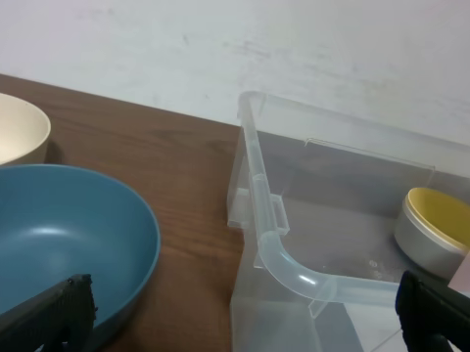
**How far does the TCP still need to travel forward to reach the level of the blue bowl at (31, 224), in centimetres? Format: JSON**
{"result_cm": 15.8}

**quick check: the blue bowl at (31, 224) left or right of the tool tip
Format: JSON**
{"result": "left"}

